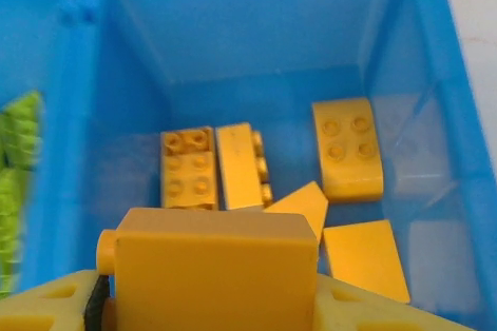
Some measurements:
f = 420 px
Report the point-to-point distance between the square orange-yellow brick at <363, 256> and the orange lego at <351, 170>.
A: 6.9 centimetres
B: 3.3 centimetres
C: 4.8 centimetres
C
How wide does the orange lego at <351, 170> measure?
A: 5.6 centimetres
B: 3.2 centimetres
B
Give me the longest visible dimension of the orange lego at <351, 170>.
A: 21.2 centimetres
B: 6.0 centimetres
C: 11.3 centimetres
B
